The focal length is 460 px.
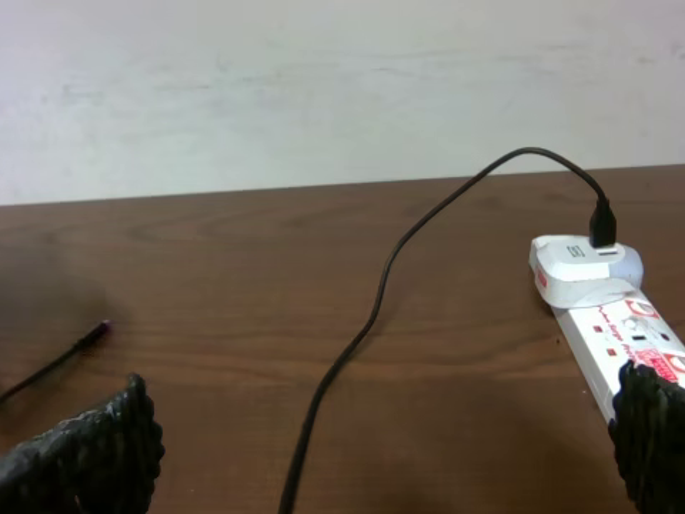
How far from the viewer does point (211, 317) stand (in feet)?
1.333

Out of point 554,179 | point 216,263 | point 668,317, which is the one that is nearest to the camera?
point 668,317

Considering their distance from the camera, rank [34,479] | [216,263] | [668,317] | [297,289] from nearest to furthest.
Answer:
[34,479]
[668,317]
[297,289]
[216,263]

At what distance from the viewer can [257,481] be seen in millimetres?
269

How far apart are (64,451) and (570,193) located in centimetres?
55.2

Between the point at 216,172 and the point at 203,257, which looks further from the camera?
the point at 216,172

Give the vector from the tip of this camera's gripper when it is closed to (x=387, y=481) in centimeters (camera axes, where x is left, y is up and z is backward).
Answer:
(-1.9, -9.1, -16.2)

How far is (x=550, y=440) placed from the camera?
0.262 meters

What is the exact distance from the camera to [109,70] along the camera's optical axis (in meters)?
0.582

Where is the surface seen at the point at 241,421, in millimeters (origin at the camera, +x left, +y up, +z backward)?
(65, -107, -307)

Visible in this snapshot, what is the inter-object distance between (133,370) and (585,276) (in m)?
0.338

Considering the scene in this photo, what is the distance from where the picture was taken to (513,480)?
0.804ft

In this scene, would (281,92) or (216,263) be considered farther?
(281,92)

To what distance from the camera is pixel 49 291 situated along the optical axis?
0.478 metres

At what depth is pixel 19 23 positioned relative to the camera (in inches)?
22.26

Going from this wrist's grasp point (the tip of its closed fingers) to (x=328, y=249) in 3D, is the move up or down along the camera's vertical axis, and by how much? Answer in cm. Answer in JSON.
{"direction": "up", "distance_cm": 4.2}

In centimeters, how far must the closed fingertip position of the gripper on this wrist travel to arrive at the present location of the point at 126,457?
4.6

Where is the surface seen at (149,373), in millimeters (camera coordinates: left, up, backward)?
(144, -87, -357)

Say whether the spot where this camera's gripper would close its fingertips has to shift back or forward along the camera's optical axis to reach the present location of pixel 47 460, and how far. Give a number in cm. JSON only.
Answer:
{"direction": "back", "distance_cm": 2.3}

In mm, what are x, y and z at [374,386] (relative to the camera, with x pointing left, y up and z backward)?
(-23, -88, -316)

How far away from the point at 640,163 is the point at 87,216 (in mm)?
723

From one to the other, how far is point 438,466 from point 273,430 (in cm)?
10.6

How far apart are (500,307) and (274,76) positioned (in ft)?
1.267

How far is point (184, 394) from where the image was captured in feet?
1.095

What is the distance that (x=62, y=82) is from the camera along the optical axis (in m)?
0.595

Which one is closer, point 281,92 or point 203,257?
point 203,257

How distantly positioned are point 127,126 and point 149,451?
61.0cm
